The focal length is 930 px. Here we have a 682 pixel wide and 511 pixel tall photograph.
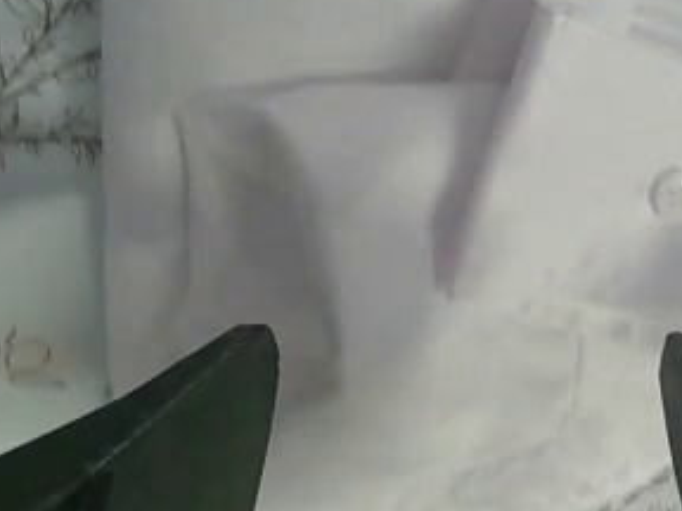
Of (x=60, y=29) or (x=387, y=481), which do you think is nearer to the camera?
(x=60, y=29)

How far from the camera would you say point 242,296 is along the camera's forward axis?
178 mm

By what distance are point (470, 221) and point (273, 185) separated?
36mm

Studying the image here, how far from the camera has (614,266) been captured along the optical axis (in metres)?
0.192

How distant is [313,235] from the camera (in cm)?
16.7

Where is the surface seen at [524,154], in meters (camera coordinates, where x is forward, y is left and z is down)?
(0.171, -0.034, -0.019)

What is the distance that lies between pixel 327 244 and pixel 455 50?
0.048 metres

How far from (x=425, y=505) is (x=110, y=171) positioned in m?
0.092

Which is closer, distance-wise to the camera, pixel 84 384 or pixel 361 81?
pixel 361 81

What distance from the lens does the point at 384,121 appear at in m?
0.166

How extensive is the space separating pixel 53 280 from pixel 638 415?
13.3 centimetres

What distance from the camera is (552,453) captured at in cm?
20.7

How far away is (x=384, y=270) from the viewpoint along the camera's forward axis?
17.1cm

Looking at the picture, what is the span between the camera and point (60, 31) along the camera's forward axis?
15.7cm

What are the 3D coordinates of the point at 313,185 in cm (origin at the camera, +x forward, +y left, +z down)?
(16.4, 0.4, -1.2)

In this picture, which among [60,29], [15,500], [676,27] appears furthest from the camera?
[676,27]

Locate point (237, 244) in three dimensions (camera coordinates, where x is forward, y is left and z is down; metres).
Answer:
(0.174, 0.018, -0.002)

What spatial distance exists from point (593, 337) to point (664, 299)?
1.9 centimetres

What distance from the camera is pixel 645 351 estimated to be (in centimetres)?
20.6

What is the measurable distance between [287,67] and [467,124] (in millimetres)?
34

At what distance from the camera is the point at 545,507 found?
21.3cm

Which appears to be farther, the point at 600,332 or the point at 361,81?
the point at 600,332

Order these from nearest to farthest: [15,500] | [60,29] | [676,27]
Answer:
[15,500] → [60,29] → [676,27]
